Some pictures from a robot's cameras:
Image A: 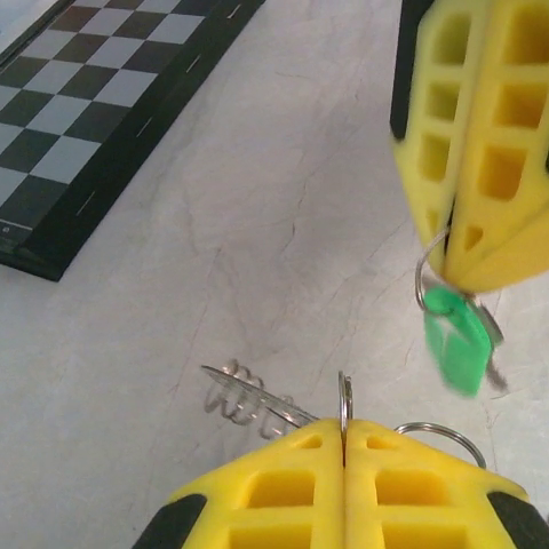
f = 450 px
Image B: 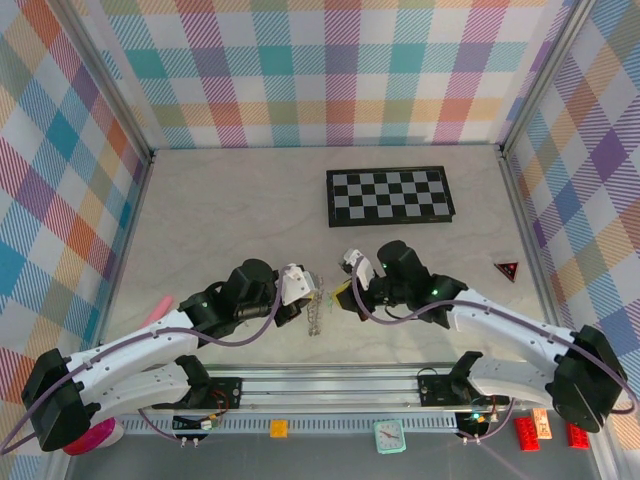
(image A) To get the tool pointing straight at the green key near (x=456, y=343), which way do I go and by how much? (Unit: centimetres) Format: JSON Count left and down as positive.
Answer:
{"left_cm": -2.9, "down_cm": -0.6}
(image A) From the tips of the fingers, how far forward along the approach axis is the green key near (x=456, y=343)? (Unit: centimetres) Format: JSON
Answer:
{"estimate_cm": 2.8}
